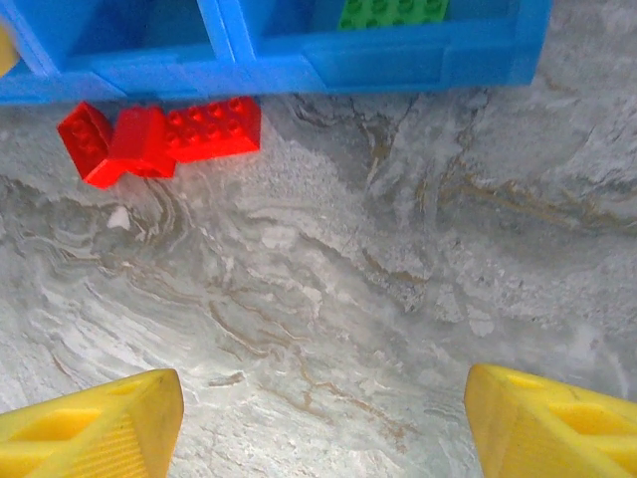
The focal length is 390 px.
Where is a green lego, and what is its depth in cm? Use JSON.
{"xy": [361, 14], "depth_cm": 23.5}
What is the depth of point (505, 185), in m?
0.209
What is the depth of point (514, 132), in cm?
21.4
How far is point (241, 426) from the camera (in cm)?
22.4
